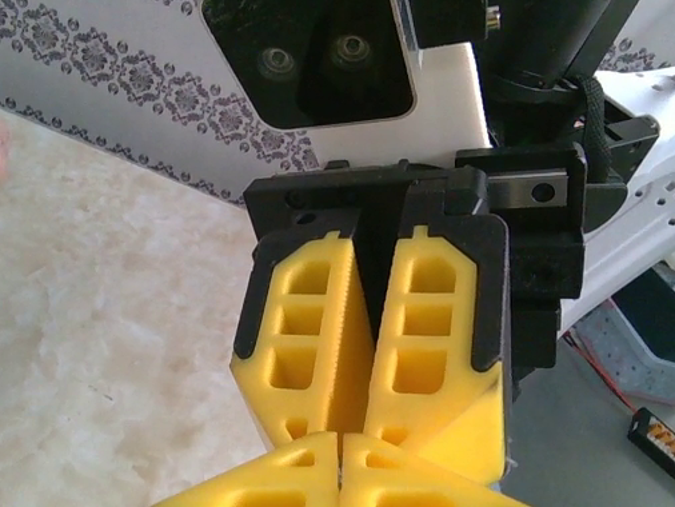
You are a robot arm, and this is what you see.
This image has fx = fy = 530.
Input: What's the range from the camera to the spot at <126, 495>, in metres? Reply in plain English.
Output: Measured from the camera, the spot at <126, 495> is 0.353 meters away.
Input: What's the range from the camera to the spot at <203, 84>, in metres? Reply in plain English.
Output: Measured from the camera, the spot at <203, 84> is 0.663 meters away.
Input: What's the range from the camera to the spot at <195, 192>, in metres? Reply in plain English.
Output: Measured from the camera, the spot at <195, 192> is 0.655 meters away.
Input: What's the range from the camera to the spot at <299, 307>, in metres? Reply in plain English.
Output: Measured from the camera, the spot at <299, 307> is 0.124 meters away.
